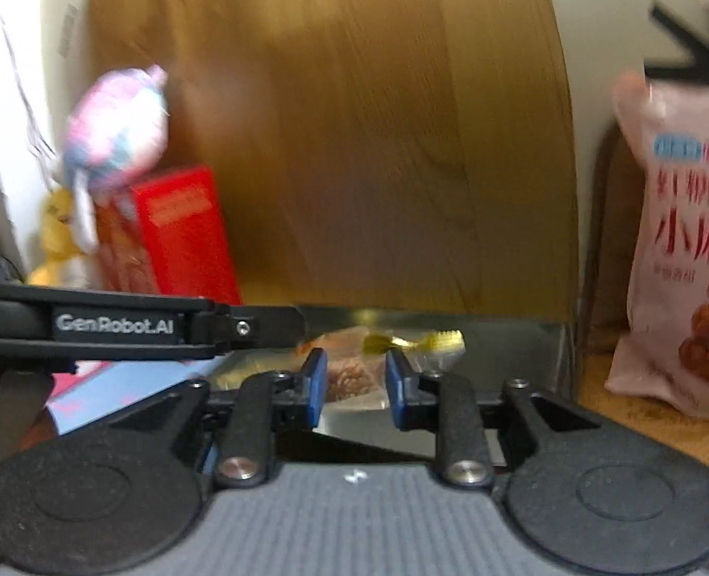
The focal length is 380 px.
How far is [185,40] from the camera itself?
1.194ft

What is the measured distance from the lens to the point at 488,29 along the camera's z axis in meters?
0.226

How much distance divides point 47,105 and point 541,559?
94.6cm

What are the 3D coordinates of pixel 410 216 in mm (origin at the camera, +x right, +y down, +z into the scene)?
(50, -63, 338)

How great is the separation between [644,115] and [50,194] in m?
0.694

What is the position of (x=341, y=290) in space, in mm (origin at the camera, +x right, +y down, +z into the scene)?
(-14, 2, 414)

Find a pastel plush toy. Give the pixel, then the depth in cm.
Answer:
(113,134), 33.4 cm

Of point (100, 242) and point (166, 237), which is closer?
point (166, 237)

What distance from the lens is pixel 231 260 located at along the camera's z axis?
464 mm

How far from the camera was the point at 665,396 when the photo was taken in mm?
205

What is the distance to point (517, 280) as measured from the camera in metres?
0.327

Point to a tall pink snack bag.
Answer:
(706, 244)

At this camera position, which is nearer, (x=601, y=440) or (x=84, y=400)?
(x=601, y=440)

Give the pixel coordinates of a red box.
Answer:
(186, 233)

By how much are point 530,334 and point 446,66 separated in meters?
0.203

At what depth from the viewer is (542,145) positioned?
0.825 ft

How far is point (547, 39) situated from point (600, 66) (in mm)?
52

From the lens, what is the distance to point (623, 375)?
0.779 feet

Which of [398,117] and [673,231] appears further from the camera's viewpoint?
[398,117]

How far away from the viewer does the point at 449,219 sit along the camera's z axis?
0.323 meters
